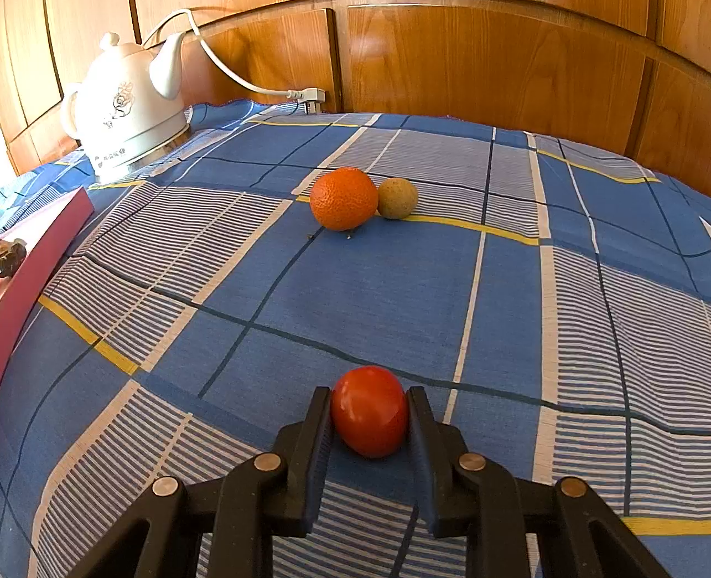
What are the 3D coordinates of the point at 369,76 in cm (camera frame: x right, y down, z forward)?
(1.5, -27.1, 37.1)

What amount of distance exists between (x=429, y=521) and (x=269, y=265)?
0.151 m

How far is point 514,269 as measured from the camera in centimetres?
16.9

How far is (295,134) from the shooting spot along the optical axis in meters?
0.331

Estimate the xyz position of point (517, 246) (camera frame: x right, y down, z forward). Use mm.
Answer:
(94, -26, 182)

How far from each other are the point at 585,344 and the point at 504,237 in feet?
0.272

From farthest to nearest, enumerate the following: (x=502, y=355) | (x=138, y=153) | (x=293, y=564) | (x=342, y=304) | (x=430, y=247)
(x=138, y=153), (x=430, y=247), (x=342, y=304), (x=502, y=355), (x=293, y=564)

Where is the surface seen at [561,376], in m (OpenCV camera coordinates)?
(0.087, 0.036, 0.121)

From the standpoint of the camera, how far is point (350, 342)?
5.67 inches

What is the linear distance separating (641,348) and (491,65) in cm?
34.5

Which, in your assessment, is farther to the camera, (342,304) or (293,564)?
(342,304)

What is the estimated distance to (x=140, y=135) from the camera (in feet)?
1.041

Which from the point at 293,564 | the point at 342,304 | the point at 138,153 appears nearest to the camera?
the point at 293,564

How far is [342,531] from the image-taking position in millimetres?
88

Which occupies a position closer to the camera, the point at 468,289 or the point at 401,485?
the point at 401,485

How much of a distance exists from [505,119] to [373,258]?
1.008 feet

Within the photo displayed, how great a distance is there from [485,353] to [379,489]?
0.071 m

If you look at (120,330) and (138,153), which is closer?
(120,330)

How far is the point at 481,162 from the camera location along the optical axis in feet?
0.858

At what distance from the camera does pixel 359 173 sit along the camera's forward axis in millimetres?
188

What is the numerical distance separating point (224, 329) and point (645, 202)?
0.343 metres

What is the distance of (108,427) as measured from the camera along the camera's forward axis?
0.111 m

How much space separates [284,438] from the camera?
0.291 ft
